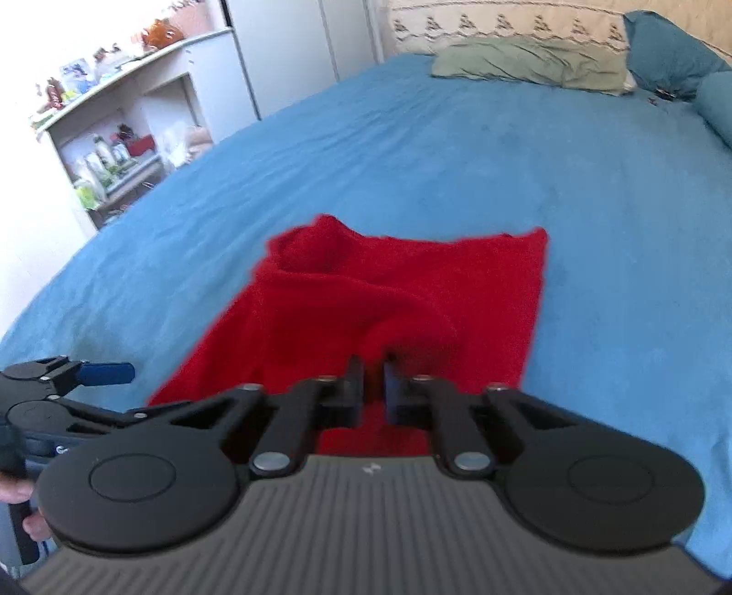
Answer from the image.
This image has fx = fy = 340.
<question>Judging from the image, how far is the spot at pixel [630, 114] from the spot at [370, 468] (mm)?</question>
<answer>998 mm.</answer>
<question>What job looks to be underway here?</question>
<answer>Folding a red cloth or garment</answer>
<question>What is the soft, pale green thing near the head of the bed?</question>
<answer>A pillow</answer>
<question>Tell me which of the spot at pixel [491, 352] and the spot at [370, 468] sits nearer to the lens.</question>
<answer>The spot at [370, 468].</answer>
<question>How much is the distance from the spot at pixel [133, 435] to the shelf at [114, 155] (mm)?</question>
<answer>1274 mm.</answer>
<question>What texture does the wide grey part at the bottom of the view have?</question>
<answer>Ridged, with parallel lines</answer>
